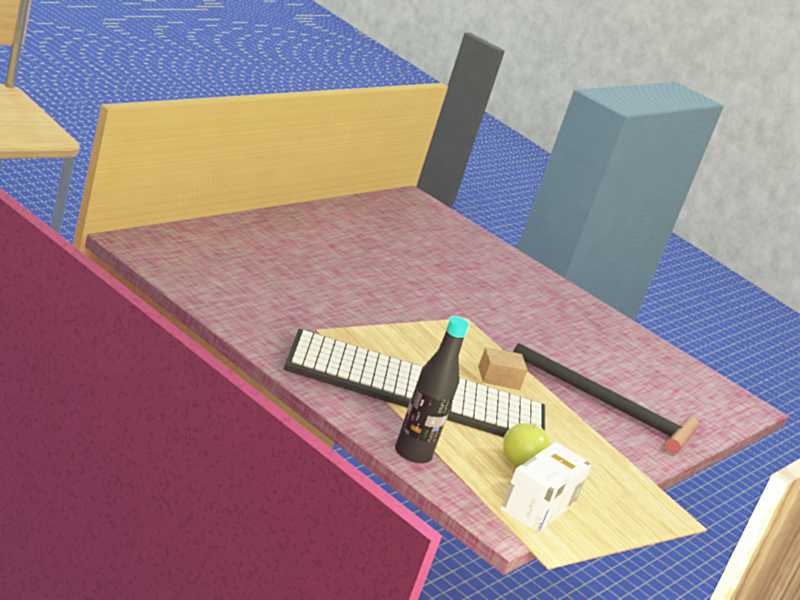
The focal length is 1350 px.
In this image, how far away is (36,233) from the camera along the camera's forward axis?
6.729ft

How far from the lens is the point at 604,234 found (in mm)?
3594

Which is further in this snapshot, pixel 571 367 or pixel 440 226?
pixel 440 226

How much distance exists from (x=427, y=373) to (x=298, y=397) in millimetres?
237

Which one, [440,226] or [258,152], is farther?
[440,226]

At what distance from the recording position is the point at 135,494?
1995 millimetres

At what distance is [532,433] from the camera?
2064 mm

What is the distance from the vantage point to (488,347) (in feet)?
7.666

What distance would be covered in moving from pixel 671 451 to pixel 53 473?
101.2 cm

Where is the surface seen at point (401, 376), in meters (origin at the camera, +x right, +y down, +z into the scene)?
(0.002, 0.125, 2.209)

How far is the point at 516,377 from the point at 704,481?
5.851 ft

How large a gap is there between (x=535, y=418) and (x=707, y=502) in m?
1.756

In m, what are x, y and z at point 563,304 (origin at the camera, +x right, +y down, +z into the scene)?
(0.326, 0.009, 2.704)

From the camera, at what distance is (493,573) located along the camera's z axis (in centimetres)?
321.9

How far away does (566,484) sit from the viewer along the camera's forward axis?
1.955 meters

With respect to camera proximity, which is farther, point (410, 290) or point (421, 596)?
point (421, 596)

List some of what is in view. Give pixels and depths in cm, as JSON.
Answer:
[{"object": "hammer", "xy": [614, 399], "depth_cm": 235.1}]

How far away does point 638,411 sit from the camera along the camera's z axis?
91.99 inches
